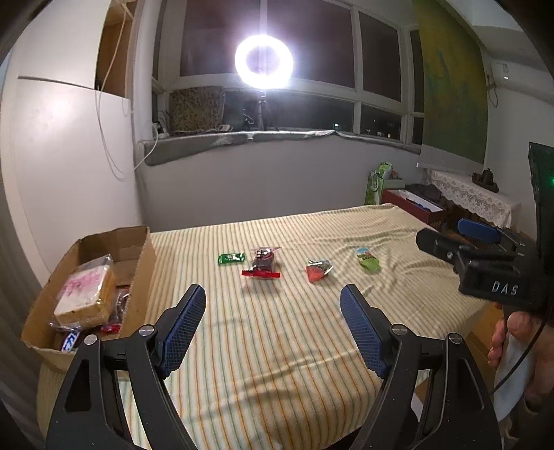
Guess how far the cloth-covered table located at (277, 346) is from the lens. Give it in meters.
0.206 meters
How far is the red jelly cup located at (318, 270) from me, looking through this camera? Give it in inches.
12.2 inches
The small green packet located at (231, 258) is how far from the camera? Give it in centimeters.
34.9 centimeters
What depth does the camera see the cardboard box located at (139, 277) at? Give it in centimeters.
22.4 centimeters
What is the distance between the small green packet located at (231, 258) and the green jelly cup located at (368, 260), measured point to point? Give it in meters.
0.227 meters
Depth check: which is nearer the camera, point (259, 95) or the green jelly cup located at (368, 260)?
the green jelly cup located at (368, 260)
